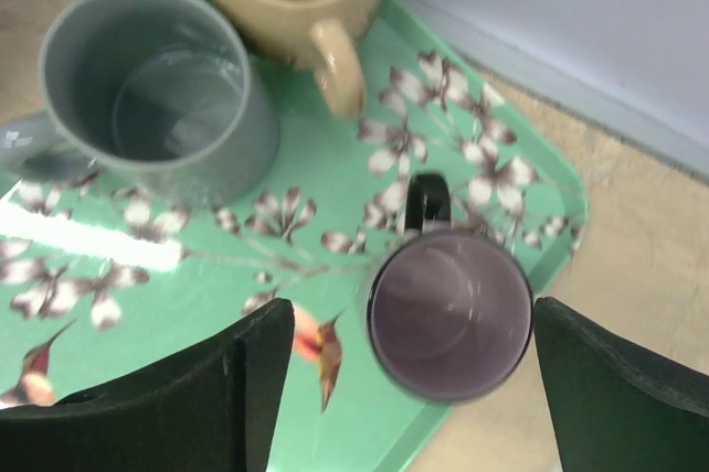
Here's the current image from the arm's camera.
Question: Determine whether the mug at <160, 114> is positioned to the right of the gripper in the frame.
1. No 2. Yes
Answer: 1

Question: What's the forward offset of the green flowered tray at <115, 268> from the fingertips along the tool axis?
1. 13.4 centimetres 2. 9.5 centimetres 3. 6.8 centimetres
Answer: 2

Question: How far to the side of the end effector does the green flowered tray lie?
1. right by 18.5 centimetres 2. left by 18.5 centimetres
Answer: 2

Question: In gripper-forward terms, how far away is the mug at <160, 114> from the tips?
1. 34.2 centimetres 2. 16.9 centimetres 3. 4.1 centimetres 4. 8.3 centimetres
Answer: 2

